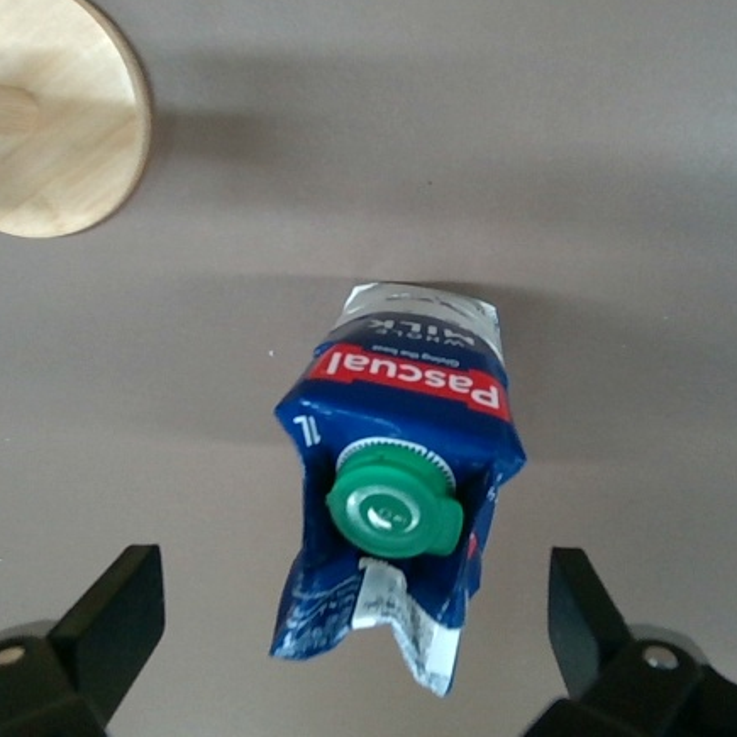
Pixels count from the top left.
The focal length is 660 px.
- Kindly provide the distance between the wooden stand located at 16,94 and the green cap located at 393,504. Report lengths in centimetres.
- ~27.6 centimetres.
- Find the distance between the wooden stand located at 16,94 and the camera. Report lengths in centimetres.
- ~30.6 centimetres.
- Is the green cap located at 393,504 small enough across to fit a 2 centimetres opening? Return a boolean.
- False
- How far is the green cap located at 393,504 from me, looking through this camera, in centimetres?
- ~16.5 centimetres.
